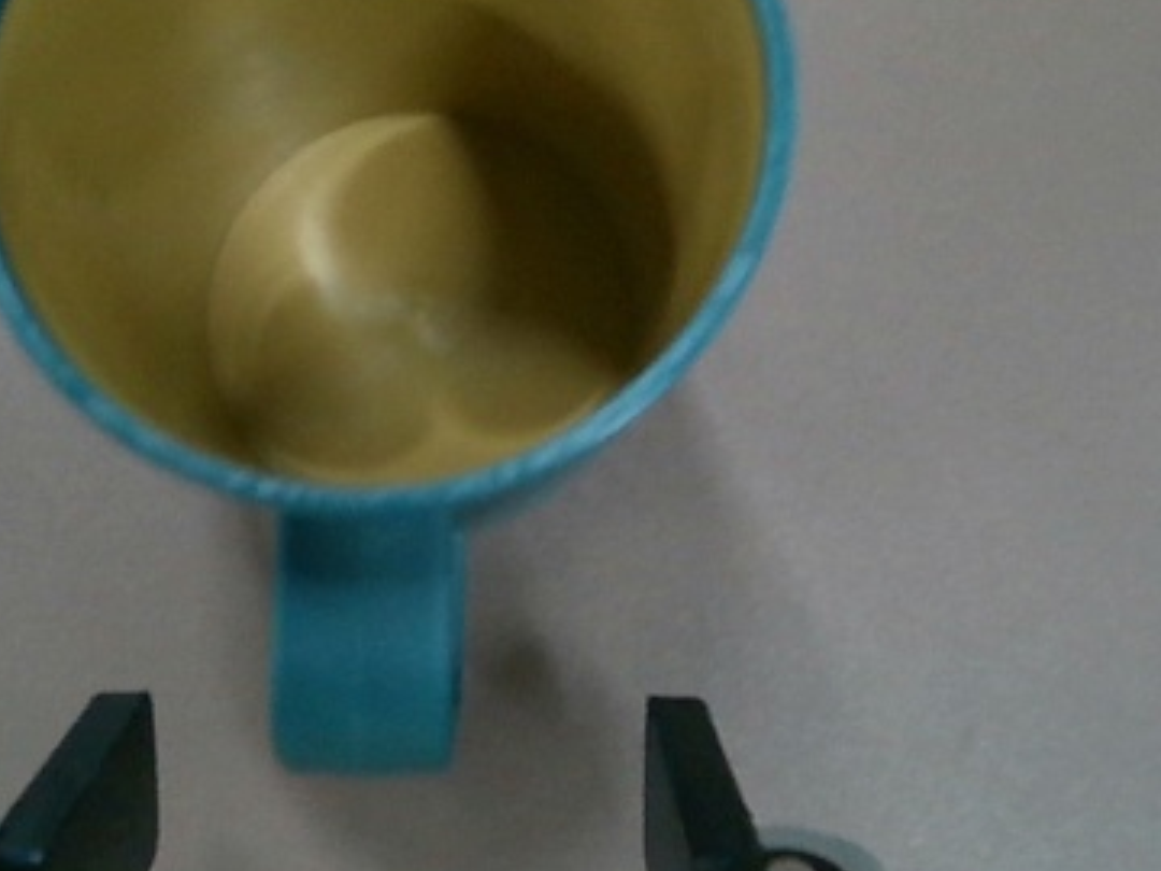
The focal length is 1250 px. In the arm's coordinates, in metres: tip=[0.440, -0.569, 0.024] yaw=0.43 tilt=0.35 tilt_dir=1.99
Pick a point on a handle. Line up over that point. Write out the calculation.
Handle: pixel (369, 633)
Going straight down, the gripper lands at: (410, 775)
Offset right in the image ≈ 0.001 m
Offset up in the image ≈ 0.021 m
Image right, in the arm's axes = (cos(yaw), sin(yaw)) = (cos(0.43), sin(0.43)) = (0.909, 0.417)
Image up, in the arm's axes = (-sin(yaw), cos(yaw)) = (-0.417, 0.909)
Move = offset right × image right + offset up × image up = 0.001 × (0.909, 0.417) + 0.021 × (-0.417, 0.909) = (-0.008, 0.020) m
Target = tip + move = (0.440, -0.569) + (-0.008, 0.020) = (0.432, -0.549) m
Length of the move = √((-0.008)² + 0.020²) = 0.022 m
Lined up before the move (within 0.02 m)? 0.022 ≥ 0.02, so no
